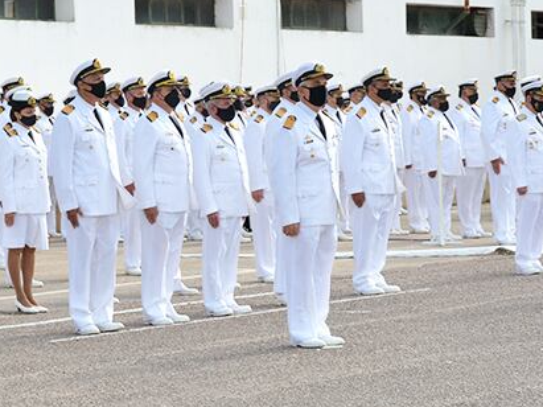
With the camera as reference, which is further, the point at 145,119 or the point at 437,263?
the point at 437,263

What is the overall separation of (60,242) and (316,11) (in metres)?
8.21

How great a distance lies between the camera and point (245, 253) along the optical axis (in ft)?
73.1

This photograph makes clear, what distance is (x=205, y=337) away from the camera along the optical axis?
42.7ft

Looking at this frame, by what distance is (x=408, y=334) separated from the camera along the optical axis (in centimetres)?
1287

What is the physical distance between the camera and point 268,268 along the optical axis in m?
17.9

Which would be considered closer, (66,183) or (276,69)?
(66,183)

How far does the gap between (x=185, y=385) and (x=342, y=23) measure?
837 inches

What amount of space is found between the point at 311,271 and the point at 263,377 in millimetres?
1747

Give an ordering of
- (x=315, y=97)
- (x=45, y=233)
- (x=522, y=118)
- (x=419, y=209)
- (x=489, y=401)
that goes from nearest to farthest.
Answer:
(x=489, y=401) → (x=315, y=97) → (x=45, y=233) → (x=522, y=118) → (x=419, y=209)

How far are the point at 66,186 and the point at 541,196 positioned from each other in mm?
6588

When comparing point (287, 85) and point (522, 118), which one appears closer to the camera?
point (287, 85)

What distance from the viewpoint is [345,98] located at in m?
21.2

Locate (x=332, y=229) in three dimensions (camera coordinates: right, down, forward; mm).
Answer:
(441, 187, 12567)

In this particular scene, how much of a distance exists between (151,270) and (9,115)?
2.27 m

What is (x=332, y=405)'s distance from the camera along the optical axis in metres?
9.68

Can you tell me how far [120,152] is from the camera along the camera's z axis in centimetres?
1722

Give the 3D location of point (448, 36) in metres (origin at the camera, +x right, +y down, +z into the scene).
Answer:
(3.40, -3.21, 33.19)

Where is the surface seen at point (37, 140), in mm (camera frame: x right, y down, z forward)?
(-2070, -555, 15215)

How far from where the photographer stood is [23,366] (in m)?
11.6

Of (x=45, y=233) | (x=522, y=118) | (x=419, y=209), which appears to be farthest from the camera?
(x=419, y=209)

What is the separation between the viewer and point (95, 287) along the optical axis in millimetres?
13575

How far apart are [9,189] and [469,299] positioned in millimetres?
4187
